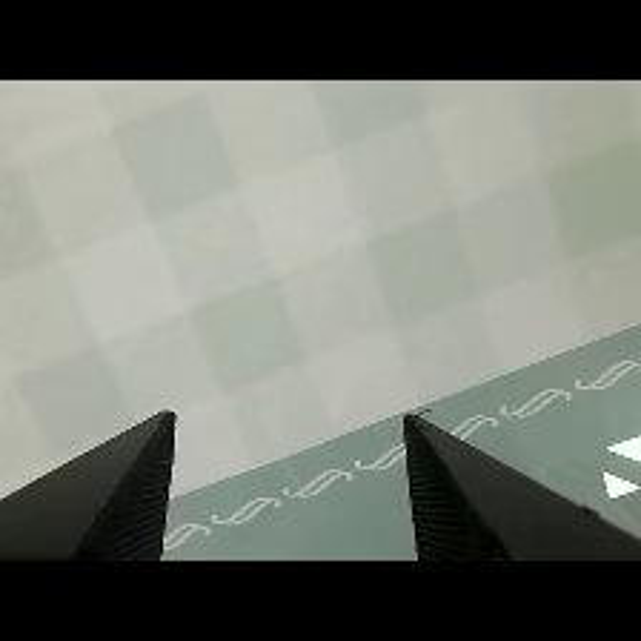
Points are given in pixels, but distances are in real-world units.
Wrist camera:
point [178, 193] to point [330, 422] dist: 4.6 in
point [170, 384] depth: 11.5 in
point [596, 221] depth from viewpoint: 11.2 in
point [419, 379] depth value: 11.8 in
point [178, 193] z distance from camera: 10.7 in
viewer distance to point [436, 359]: 11.7 in
